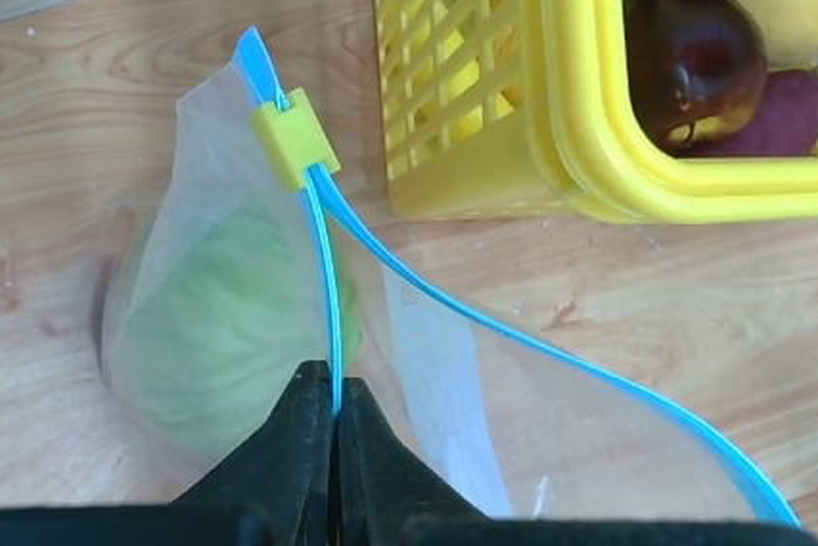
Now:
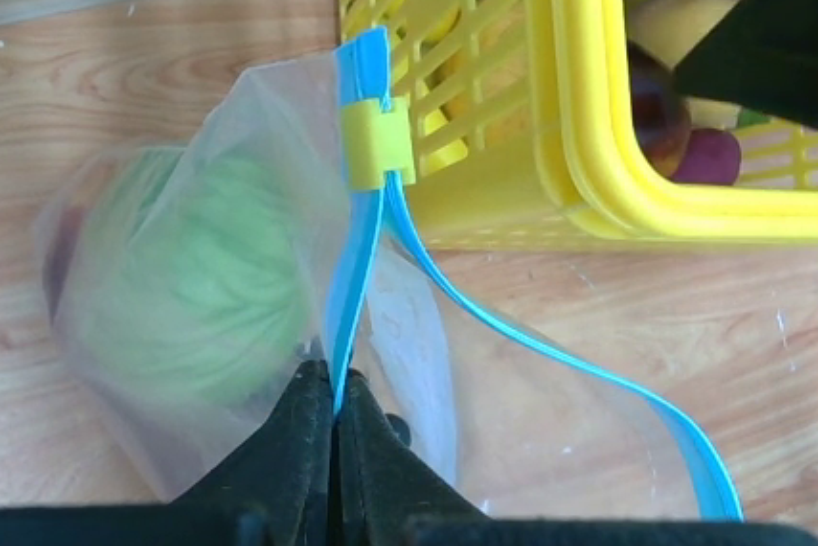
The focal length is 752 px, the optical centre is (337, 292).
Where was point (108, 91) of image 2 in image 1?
[139, 71]
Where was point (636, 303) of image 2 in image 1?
[712, 265]
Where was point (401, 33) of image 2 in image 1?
out of view
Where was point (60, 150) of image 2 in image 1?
[93, 135]
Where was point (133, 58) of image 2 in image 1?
[162, 36]
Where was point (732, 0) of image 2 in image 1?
out of view
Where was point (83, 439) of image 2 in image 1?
[128, 422]
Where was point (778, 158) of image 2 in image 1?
out of view
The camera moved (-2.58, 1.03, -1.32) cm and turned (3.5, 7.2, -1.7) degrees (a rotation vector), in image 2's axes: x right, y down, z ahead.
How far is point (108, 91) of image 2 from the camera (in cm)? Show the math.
In image 1: (139, 71)
Lens distortion: small
Without the rotation = (139, 71) rotated by (-3.5, -7.2, 1.7) degrees = (44, 105)
Shift in x = 44 - 108 = -64 px
Pixels from centre = 44 - 337 = -293 px
Depth = (focal length × move right - pixels from centre × move ahead) / shift = (752 × (-2.58) - (-293) × (-1.32)) / (-64) = (-1940.16 - 386.76) / (-64) = -2326.92 / (-64) = 36.4 cm
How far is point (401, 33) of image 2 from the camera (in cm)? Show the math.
In image 1: out of view, so can't triangulate
Depth by eye ≈ 30.9 cm
